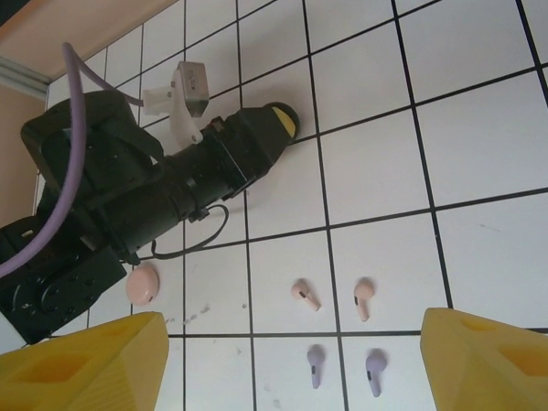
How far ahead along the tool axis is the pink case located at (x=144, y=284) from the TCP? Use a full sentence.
In the pointing direction, the distance still to close between the jaws and the pink case located at (x=144, y=284) is 0.293 m.
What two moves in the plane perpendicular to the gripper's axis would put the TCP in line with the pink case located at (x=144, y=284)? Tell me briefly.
You'd move 0.184 m left and 0.235 m down.
